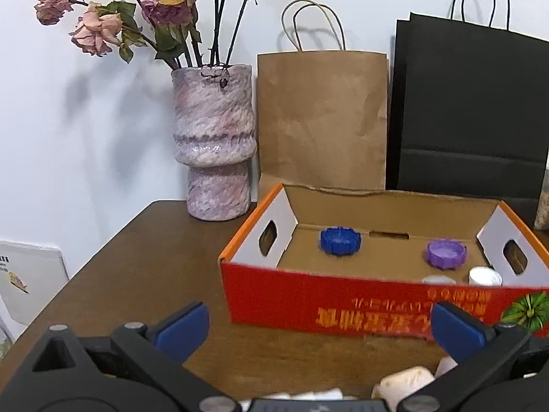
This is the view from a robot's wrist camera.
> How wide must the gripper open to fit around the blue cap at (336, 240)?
Roughly 0.054 m
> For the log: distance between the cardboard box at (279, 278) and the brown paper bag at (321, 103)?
Roughly 0.322 m
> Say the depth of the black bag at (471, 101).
Roughly 0.459 m
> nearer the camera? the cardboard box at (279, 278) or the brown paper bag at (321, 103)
The cardboard box
